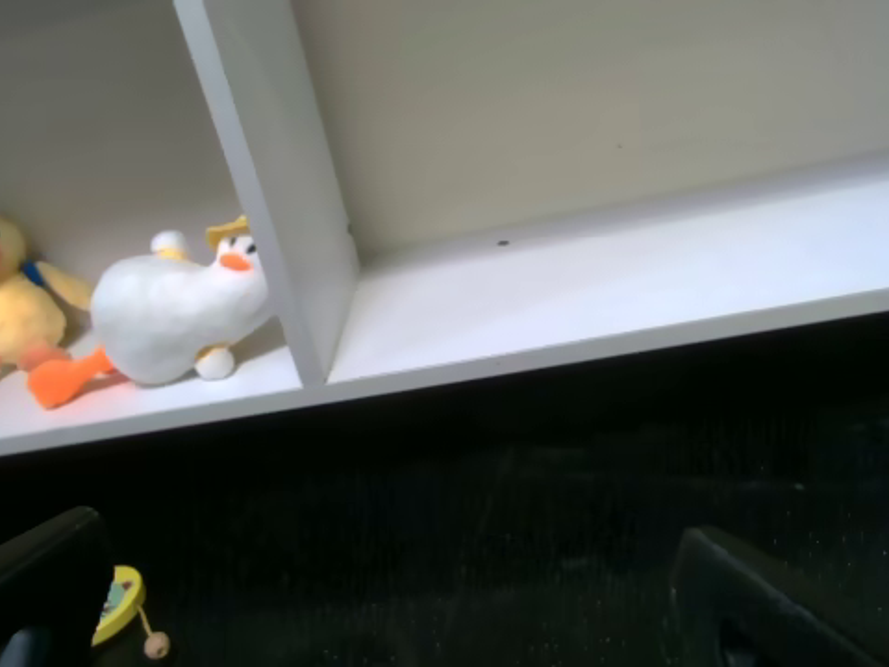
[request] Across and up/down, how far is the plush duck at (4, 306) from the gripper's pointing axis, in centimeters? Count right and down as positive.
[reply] (-28.1, 10.5)
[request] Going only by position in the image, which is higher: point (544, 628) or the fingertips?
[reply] the fingertips
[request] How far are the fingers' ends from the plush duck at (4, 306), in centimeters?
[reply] 42.6
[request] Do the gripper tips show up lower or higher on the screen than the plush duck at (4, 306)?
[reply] lower
